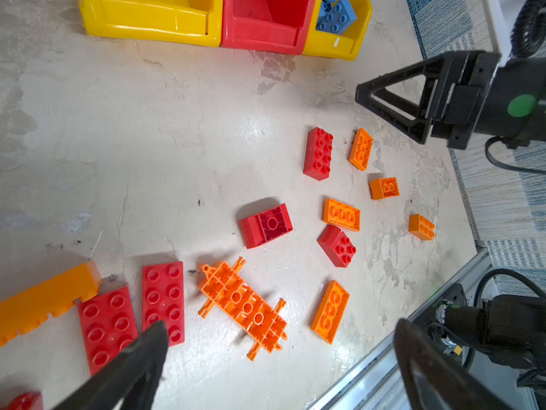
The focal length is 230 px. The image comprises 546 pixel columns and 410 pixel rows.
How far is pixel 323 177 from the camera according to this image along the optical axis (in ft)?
1.035

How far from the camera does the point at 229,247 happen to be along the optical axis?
25.1cm

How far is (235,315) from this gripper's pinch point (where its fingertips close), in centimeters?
14.2

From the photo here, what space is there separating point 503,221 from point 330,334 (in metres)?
0.572

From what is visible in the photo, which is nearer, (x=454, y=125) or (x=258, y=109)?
(x=454, y=125)

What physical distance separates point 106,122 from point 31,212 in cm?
8.9

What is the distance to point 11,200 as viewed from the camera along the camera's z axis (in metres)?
0.177

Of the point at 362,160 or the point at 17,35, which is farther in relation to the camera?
the point at 362,160

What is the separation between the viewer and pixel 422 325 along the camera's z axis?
1.270ft

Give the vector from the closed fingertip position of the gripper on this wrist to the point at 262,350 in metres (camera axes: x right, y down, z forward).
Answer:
(-0.014, 0.099, 0.156)

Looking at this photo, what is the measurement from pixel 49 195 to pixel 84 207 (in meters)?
0.023

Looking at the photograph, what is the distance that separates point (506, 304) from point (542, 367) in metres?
0.074

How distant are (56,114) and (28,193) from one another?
65 millimetres

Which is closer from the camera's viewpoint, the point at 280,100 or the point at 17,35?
the point at 17,35

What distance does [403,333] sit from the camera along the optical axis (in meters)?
0.096

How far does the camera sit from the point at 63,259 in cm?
18.7

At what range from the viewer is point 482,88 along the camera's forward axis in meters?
0.178

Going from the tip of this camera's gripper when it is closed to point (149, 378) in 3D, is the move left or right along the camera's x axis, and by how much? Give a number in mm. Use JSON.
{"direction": "left", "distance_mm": 47}

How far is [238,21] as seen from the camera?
24.0 centimetres

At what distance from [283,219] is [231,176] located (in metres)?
0.075

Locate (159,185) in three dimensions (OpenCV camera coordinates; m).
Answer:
(-0.110, -0.018, 0.227)

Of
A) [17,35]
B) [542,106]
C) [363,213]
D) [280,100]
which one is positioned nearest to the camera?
[542,106]

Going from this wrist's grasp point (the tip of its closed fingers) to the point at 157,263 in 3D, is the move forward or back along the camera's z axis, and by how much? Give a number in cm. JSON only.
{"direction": "forward", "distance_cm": 12.0}

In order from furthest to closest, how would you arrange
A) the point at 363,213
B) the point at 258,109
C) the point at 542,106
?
the point at 363,213 > the point at 258,109 > the point at 542,106

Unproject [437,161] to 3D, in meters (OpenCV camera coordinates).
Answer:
(0.387, -0.097, 0.519)

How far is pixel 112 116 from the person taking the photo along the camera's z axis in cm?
21.6

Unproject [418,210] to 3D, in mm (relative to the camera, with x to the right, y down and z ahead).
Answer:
(292, 10, 446)
